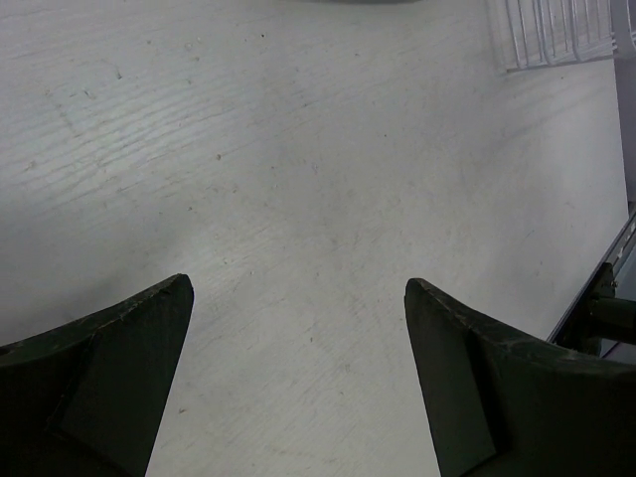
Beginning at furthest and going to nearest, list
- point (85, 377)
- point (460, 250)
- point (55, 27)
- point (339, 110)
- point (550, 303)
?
point (550, 303) > point (460, 250) > point (339, 110) > point (55, 27) > point (85, 377)

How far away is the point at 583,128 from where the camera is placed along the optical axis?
1.782ft

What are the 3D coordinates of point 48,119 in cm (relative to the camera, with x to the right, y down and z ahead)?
(-11.9, -5.6, 17.5)

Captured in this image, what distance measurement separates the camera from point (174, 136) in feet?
0.69

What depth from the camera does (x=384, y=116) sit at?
0.996ft

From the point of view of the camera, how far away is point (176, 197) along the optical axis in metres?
0.21

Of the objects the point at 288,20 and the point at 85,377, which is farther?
the point at 288,20

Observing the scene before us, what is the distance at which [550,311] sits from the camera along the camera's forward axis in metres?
0.51

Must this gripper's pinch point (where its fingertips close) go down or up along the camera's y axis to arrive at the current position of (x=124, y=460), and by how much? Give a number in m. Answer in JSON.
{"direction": "down", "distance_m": 0.039}

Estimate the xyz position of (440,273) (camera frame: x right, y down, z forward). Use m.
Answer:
(0.120, 0.029, 0.361)

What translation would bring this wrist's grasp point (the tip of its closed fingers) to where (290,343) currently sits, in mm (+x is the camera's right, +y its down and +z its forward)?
(-8, 52, 115)

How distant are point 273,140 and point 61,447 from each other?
0.20m

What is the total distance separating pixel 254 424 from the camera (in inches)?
9.91

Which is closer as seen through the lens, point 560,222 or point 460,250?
point 460,250

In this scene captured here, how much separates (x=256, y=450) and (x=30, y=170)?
0.21 m

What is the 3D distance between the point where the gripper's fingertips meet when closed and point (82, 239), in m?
0.11

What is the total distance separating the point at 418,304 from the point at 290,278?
140 mm

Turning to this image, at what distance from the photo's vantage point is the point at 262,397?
0.833 feet

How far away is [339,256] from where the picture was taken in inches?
11.24

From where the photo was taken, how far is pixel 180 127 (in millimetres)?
211

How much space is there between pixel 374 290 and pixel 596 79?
0.52m

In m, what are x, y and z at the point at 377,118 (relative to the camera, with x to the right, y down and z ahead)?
(0.051, -0.095, 0.299)

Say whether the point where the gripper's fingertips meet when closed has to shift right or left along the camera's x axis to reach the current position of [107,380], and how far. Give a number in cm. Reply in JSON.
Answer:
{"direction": "left", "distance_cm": 4.2}

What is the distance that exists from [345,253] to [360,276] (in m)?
0.02

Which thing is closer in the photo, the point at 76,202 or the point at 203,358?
the point at 76,202

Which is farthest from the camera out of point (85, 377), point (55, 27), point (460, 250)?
point (460, 250)

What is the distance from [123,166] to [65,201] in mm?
32
